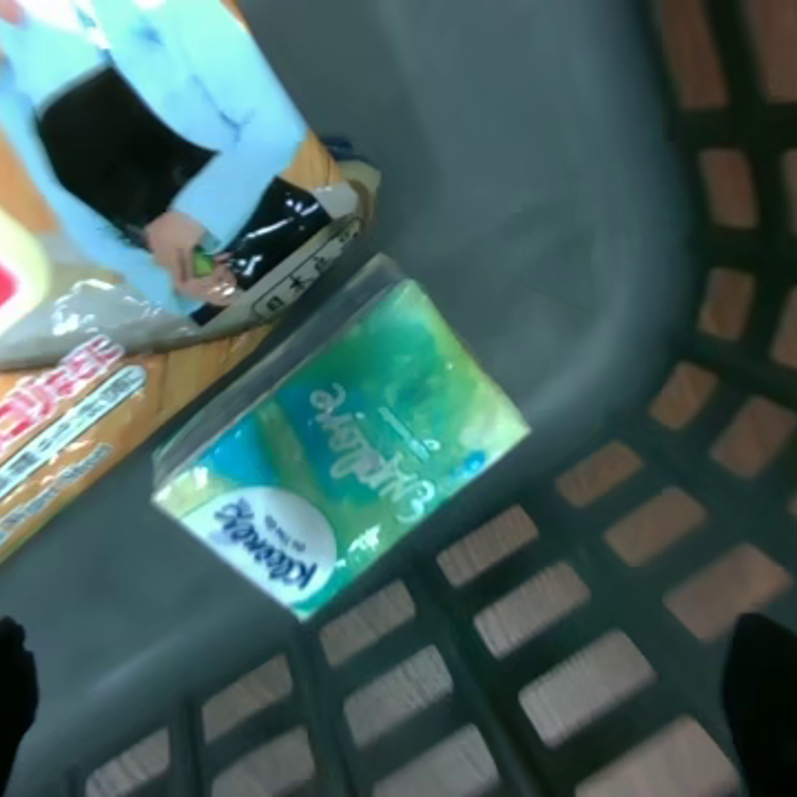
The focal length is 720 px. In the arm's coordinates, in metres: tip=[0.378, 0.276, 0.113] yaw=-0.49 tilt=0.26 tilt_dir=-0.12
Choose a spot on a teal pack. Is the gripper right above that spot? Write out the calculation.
Teal pack: pixel (386, 421)
Spot straight below the gripper: (302, 451)
Offset right in the image ≈ 0.018 m
Offset up in the image ≈ 0.005 m
Image right, in the arm's axes = (cos(yaw), sin(yaw)) = (cos(-0.49), sin(-0.49)) = (0.882, -0.471)
Image up, in the arm's axes = (-sin(yaw), cos(yaw)) = (0.471, 0.882)
Move = offset right × image right + offset up × image up = 0.018 × (0.882, -0.471) + 0.005 × (0.471, 0.882) = (0.018, -0.004) m
Target = tip + move = (0.378, 0.276) + (0.018, -0.004) = (0.396, 0.272) m
Distance to move = √(0.018² + (-0.004)²) = 0.018 m
Lined up (within 0.02 m)? 0.018 < 0.02, so yes
